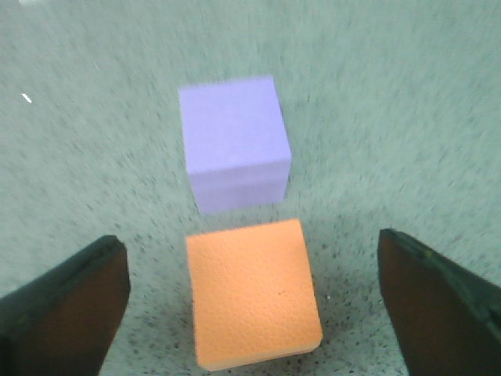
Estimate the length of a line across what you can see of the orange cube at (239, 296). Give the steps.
Real span ≈ 5.7 cm
Edges: (193, 304), (313, 285)
Span in pixels = sqrt((313 - 193)^2 + (304 - 285)^2) = 121 px
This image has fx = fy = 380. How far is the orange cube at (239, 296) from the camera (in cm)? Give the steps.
Distance = focal length * real span / span in pixels = 380 * 5.7 / 121 = 17.9 cm
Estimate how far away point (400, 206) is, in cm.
26.9
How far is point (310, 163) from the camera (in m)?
0.285
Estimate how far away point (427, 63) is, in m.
0.331
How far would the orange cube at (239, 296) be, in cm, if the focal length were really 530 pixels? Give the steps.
Distance = focal length * real span / span in pixels = 530 * 5.7 / 121 = 25.0 cm
